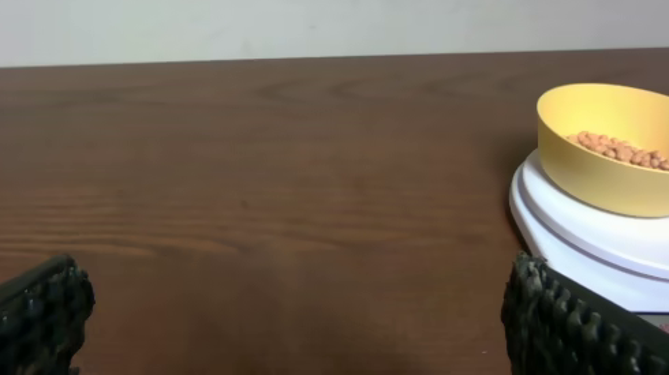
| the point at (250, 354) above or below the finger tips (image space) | Below |
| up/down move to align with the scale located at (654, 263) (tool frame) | Down by 112 mm |
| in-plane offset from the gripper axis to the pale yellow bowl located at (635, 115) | Right by 256 mm; down by 65 mm |
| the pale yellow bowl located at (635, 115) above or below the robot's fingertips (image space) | Above |
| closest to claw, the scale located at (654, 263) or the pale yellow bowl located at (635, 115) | The scale |
